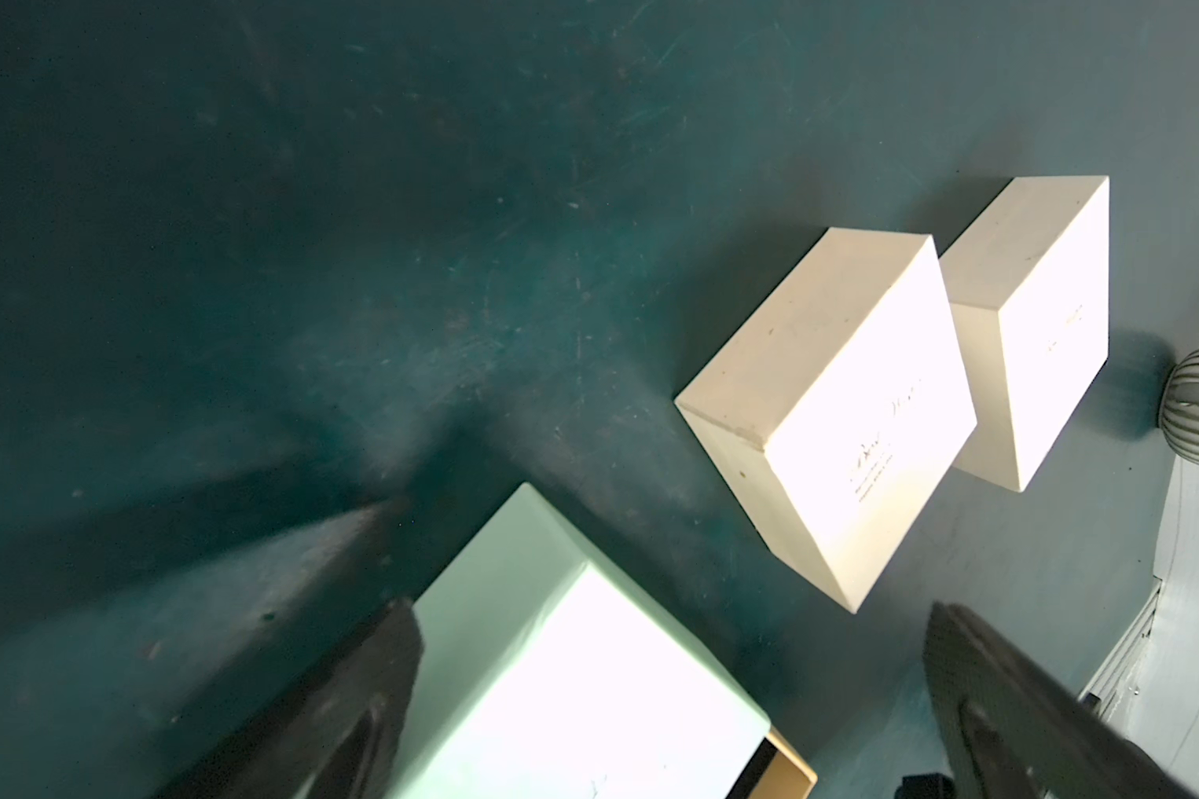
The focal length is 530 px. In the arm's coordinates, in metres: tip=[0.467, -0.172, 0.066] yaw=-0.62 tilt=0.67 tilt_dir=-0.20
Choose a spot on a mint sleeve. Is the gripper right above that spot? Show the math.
Mint sleeve: at (581, 654)
Where the gripper would land: (631, 587)
Gap right in the image ≈ -0.012 m
Gap up in the image ≈ -0.009 m
Image right, in the arm's axes = (cos(yaw), sin(yaw)) = (cos(-0.62), sin(-0.62)) = (0.814, -0.581)
Image up, in the arm's axes = (-sin(yaw), cos(yaw)) = (0.581, 0.814)
Move = gap right × image right + gap up × image up = -0.012 × (0.814, -0.581) + (-0.009) × (0.581, 0.814) = (-0.015, 0.000) m
Goal = tip + move = (0.467, -0.172) + (-0.015, 0.000) = (0.452, -0.172) m
Length of the move = √((-0.015)² + 0.000²) = 0.015 m
Lined up (within 0.02 m)? 0.015 < 0.02, so yes
